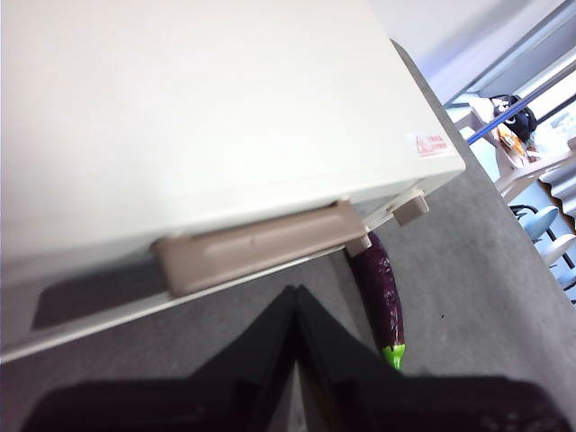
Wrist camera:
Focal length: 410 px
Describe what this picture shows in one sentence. A wrist camera looks down past dark gripper fingers at a white panel with a beige handle, with a long purple vegetable resembling an eggplant on the grey surface beside it and a cluttered area in the background.
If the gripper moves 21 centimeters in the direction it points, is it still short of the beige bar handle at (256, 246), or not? no
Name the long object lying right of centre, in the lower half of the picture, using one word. Eggplant
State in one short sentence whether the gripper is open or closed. The gripper looks closed.
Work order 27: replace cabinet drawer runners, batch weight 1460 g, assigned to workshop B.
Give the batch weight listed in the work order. 1460 g
